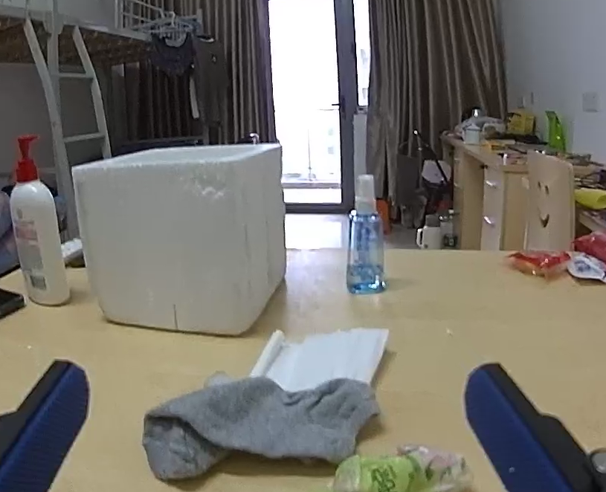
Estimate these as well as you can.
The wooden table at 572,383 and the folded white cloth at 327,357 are 0.20 m apart.
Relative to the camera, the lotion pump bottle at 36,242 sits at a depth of 0.45 m.
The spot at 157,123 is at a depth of 3.88 m.
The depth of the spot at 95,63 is 3.23 m.
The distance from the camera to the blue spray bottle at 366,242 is 0.49 m.
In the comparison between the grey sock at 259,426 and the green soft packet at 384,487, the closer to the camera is the green soft packet.
